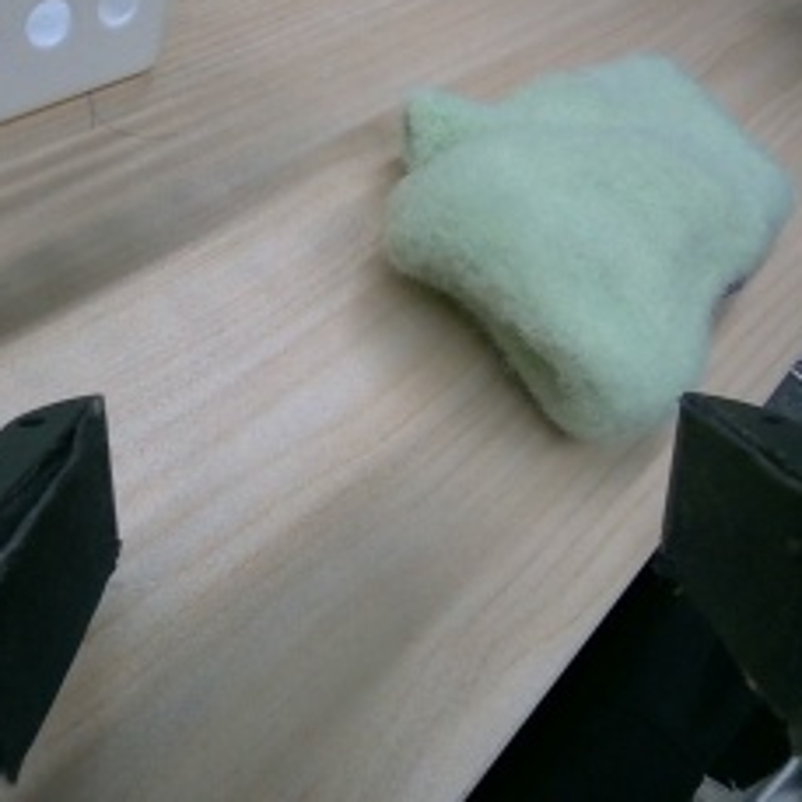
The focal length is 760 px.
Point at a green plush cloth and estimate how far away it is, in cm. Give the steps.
Location: (593, 197)
Opposite edges: (470, 102), (710, 333)
Span in the image = √((710 − 470)² + (333 − 102)²) = 333 px
Physical span ≈ 7.1 cm
Distance from the camera = focal length × physical span / span in the image = 760 × 7.1 / 333 = 16.2 cm
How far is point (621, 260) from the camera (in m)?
0.146
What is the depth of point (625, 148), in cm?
16.1
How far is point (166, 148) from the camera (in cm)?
15.9
